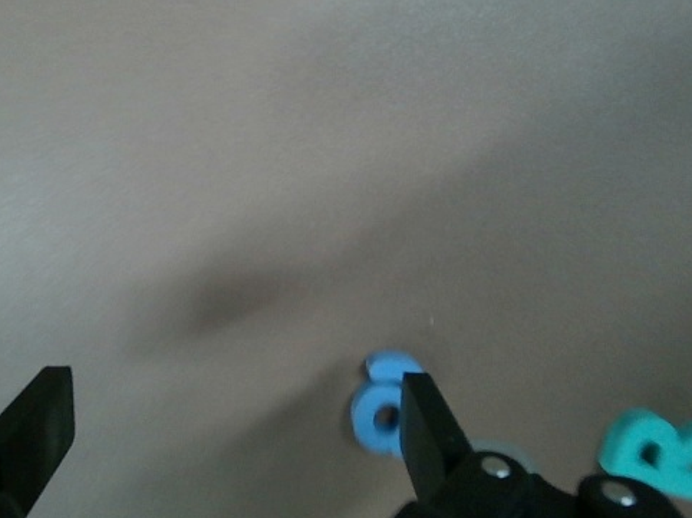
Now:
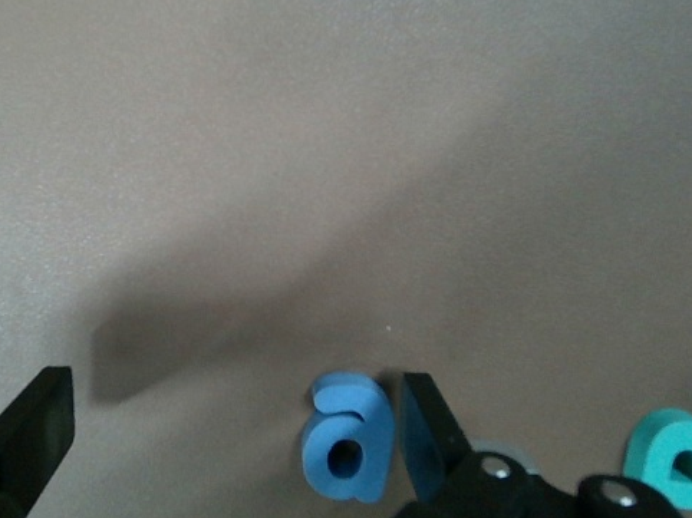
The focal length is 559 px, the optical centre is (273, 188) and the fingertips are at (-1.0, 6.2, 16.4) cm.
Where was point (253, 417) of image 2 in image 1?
[309, 380]
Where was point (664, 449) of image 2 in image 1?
[634, 440]
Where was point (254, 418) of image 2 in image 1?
[310, 380]
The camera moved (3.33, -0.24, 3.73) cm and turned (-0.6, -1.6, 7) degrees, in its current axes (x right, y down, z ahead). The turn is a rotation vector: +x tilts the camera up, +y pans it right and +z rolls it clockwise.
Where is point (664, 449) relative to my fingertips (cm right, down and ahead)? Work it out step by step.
In image 1: (634, 440)
Lens distortion: small
Corrected for the turn = (634, 440) rotated by (0.6, 1.6, -7) degrees = (683, 390)
Shift in y = 390 - 449 = -59 px
Pixels from centre = 390 - 188 = 202 px
Depth = (focal length * move down - pixels from centre * move ahead) / shift = (559 * (-0.24) - 202 * 3.73) / (-59) = (-134.16 - 753.46) / (-59) = -887.62 / (-59) = 15.0 cm
Right of the camera = (x - centre x) * depth / focal length = (664 - 273) * 15.0 / 559 = 10.5 cm
Down from the camera = (y - centre y) * depth / focal length = (449 - 188) * 15.0 / 559 = 7.0 cm
Offset = (right, down, depth) - fingertips = (10.5, 7.0, 15.0) - (-1.0, 6.2, 16.4) = (11.5, 0.8, -1.4) cm
Between the fingers? no
